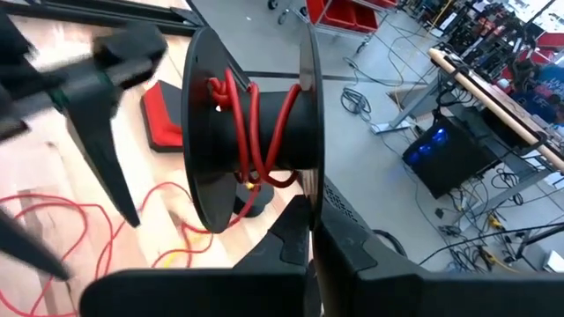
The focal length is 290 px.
[INFO] Vertical end effector aim correction toward the small black reel at [251, 142] (wrist cam): up
[INFO] the small black reel at [251, 142] offset from fingertips along pointing direction (centimetres): 0.5
[INFO] TCP lateral offset to the small black reel at [251, 142] (centimetres; count left as positive): 2.2
